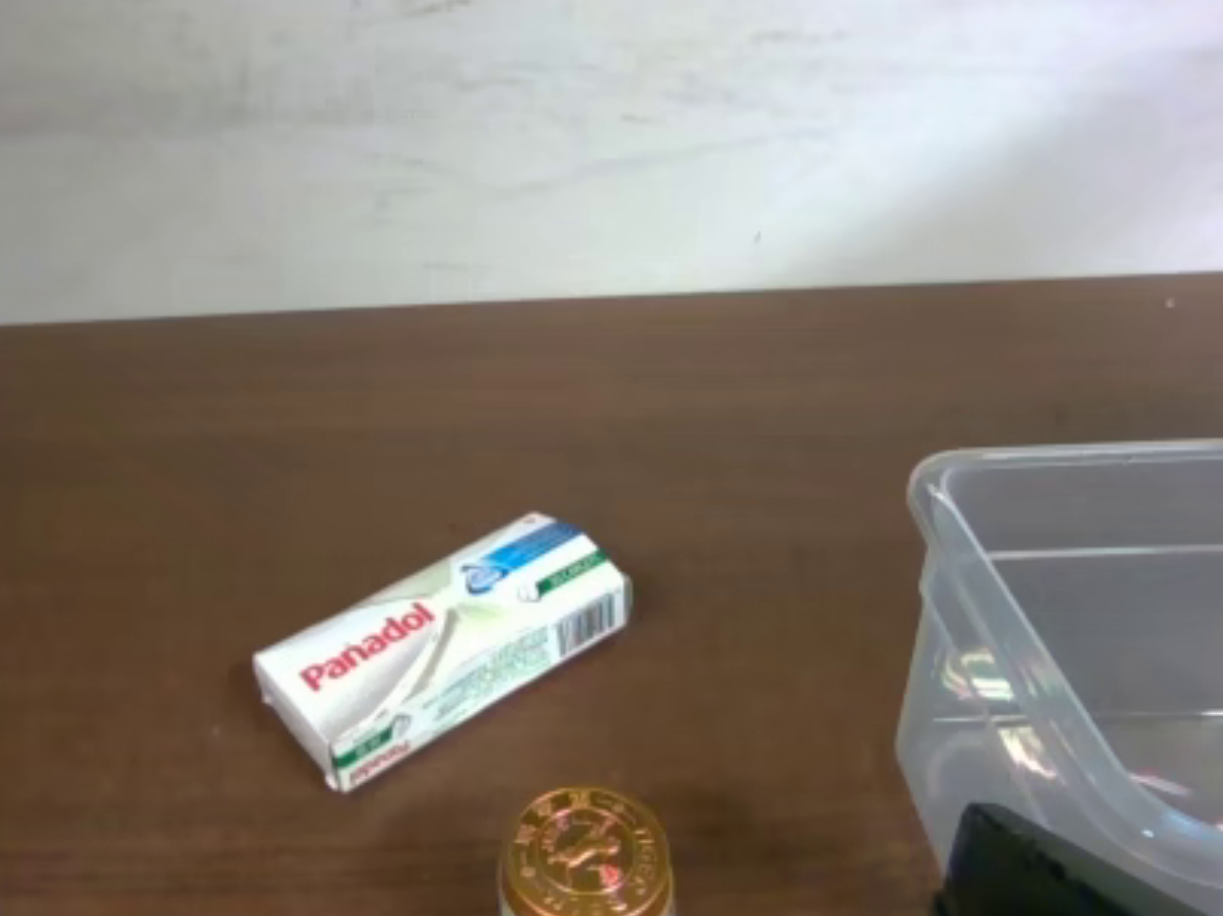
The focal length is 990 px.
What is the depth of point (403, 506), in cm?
44.1
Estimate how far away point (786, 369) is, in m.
0.53
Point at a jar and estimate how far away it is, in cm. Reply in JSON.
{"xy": [582, 862], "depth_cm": 22.4}
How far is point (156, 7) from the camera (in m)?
0.53
